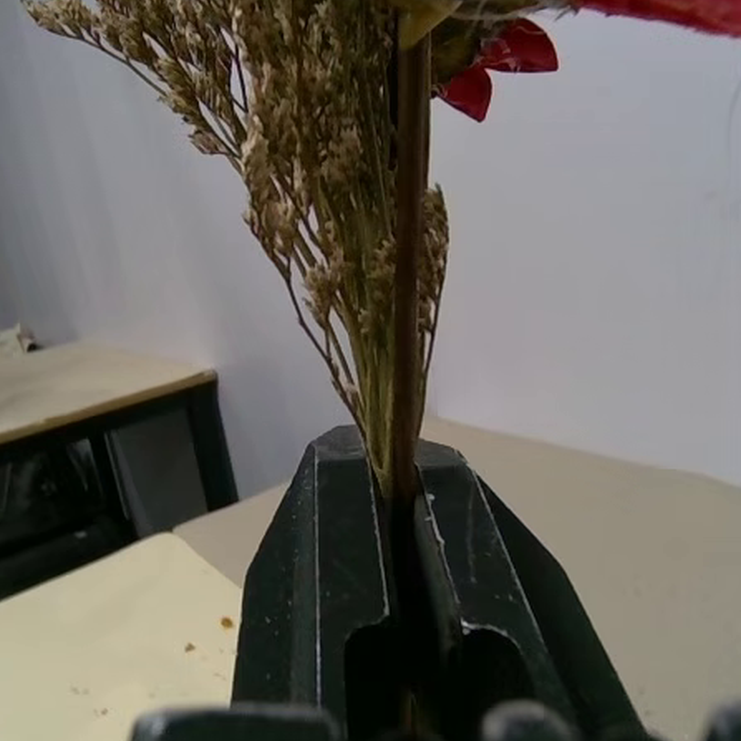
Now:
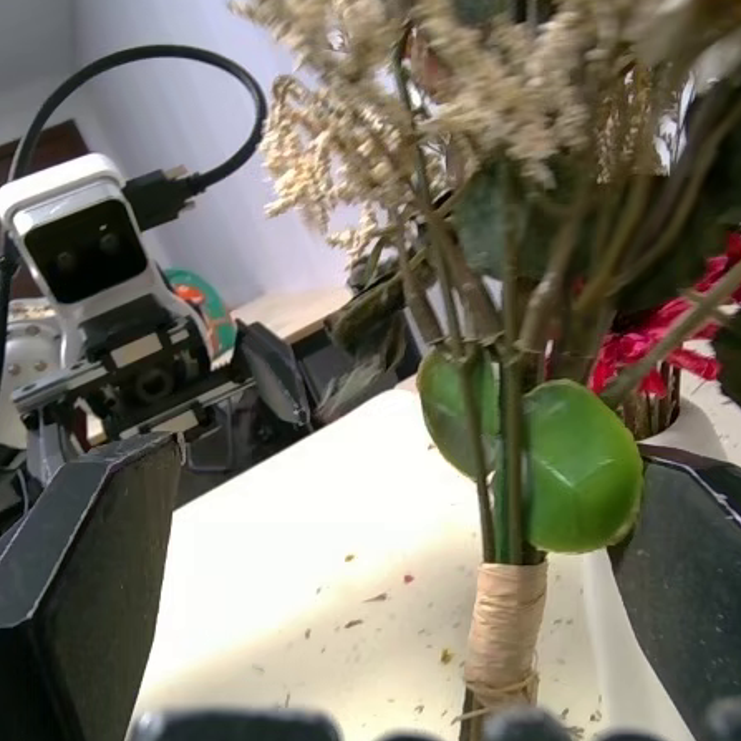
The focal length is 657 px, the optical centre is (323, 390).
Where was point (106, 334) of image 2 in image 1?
out of view
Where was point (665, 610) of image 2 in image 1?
on the gripper
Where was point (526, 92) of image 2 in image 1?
moved
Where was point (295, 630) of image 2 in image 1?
out of view
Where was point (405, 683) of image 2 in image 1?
out of view
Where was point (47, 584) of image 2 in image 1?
on the gripper
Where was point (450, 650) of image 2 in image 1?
out of view
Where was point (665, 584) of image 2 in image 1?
on the gripper
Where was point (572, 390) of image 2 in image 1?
moved
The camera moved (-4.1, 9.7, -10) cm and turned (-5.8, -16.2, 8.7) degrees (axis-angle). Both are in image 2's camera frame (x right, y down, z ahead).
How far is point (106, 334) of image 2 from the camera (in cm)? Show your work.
In image 1: out of view, so can't triangulate
Estimated depth ≈ 25.5 cm
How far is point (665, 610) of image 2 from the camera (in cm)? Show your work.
In image 1: it moves with the camera, so can't triangulate
Estimated depth ≈ 8.3 cm
